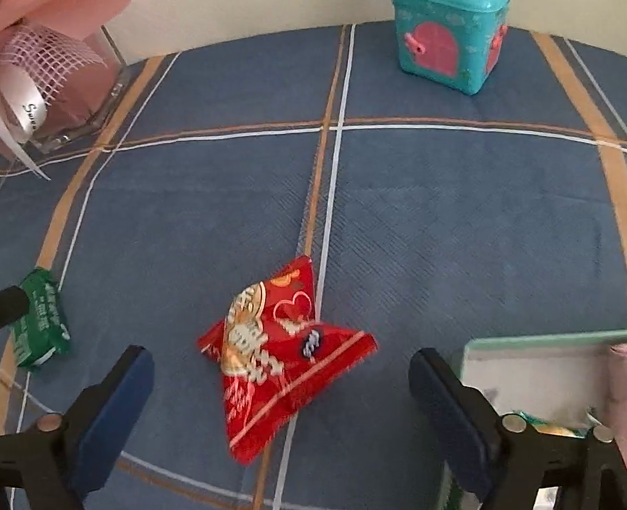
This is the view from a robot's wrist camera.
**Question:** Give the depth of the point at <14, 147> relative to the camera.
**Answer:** 217 millimeters

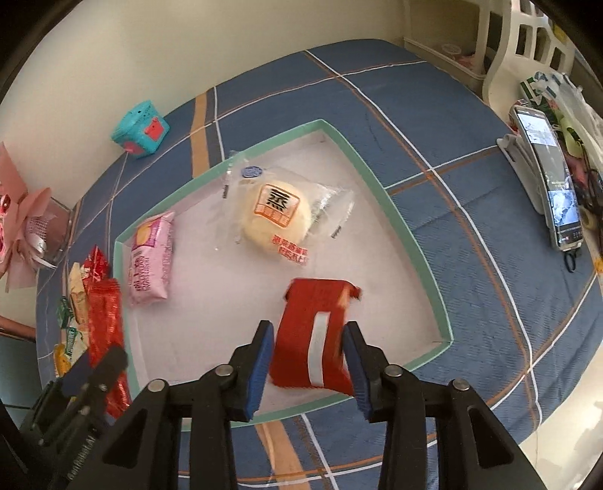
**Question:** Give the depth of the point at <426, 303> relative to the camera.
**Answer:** 150 millimeters

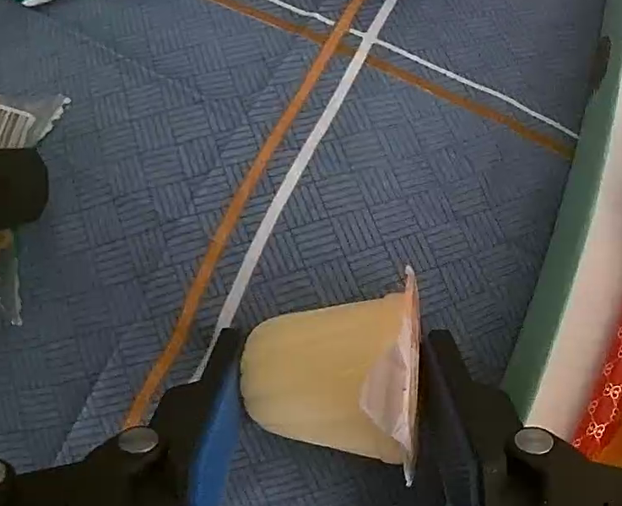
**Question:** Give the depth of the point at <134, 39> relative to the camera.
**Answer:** 144 millimeters

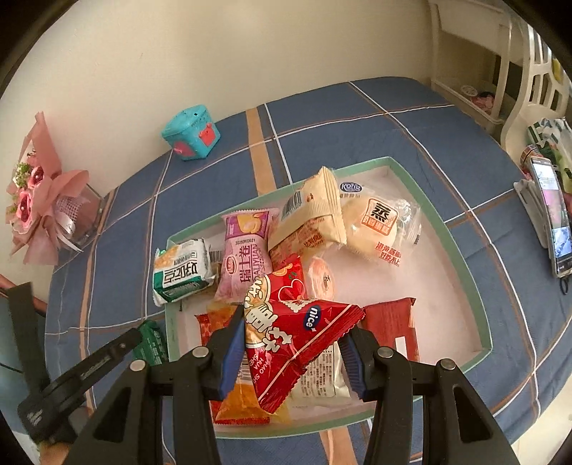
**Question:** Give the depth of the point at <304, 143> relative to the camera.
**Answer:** 296 millimeters

